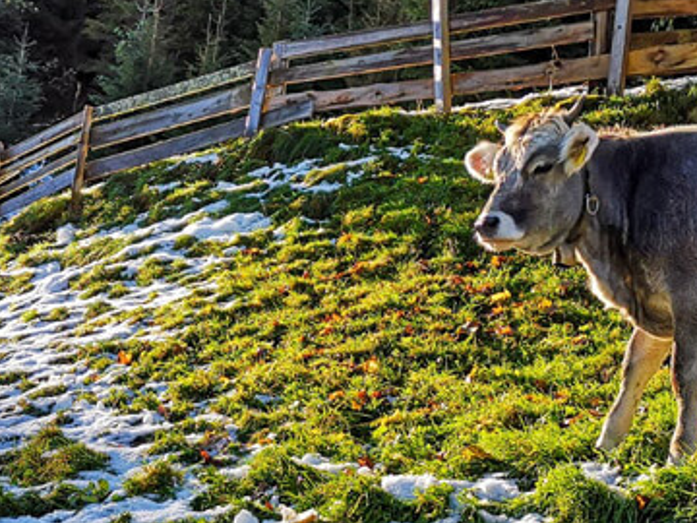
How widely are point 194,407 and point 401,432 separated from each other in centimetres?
190

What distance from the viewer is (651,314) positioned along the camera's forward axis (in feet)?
14.4

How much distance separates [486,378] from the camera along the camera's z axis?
20.4 feet

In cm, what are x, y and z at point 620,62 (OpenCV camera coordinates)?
(380, -279, 1185)

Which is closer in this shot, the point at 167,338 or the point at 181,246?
the point at 167,338

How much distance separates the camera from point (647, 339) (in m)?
4.64

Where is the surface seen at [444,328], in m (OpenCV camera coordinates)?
(0.80, 0.56, 7.18)

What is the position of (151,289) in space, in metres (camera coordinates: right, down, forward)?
(-2.32, 0.33, 9.82)

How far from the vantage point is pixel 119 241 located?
11.7 m

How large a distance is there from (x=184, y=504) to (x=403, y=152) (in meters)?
7.34

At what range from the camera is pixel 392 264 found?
8.73 meters

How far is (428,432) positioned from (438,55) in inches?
326

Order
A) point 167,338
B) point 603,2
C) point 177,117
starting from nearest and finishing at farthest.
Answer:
point 167,338 → point 603,2 → point 177,117

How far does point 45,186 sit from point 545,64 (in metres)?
9.24

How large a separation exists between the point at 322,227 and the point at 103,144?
263 inches

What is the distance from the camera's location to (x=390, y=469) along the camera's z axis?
16.5ft

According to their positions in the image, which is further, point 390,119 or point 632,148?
point 390,119

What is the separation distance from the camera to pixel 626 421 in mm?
4604

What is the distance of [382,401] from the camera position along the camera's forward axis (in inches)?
243

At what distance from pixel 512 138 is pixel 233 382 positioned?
3454mm

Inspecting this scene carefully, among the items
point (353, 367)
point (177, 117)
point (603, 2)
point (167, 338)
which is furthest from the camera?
point (177, 117)

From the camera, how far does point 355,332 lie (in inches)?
294

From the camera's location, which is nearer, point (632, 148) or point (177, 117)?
point (632, 148)
